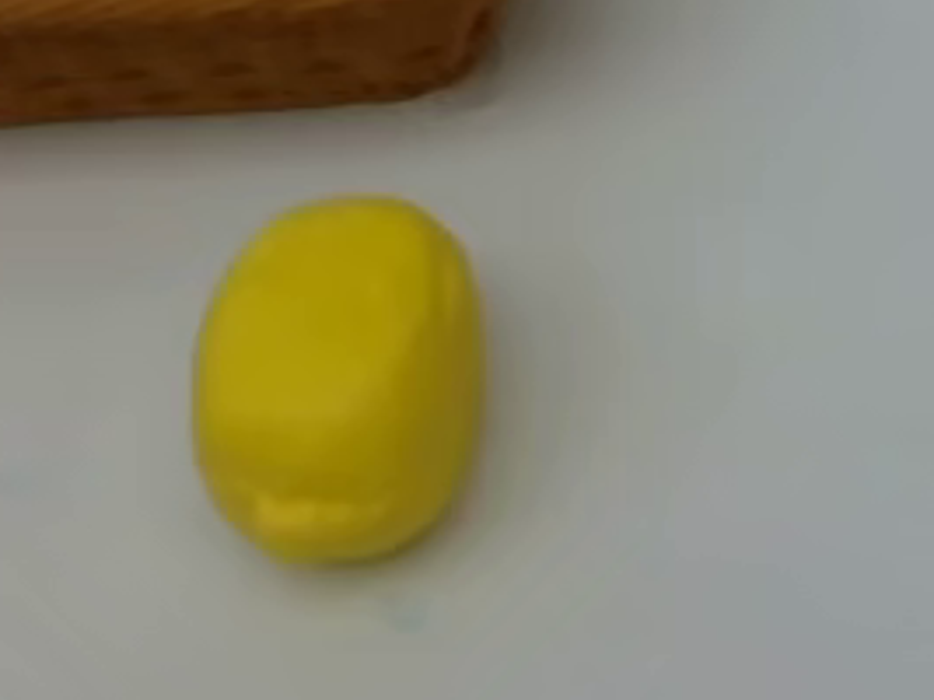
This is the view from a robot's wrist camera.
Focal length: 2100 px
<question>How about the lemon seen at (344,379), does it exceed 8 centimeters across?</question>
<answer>no</answer>
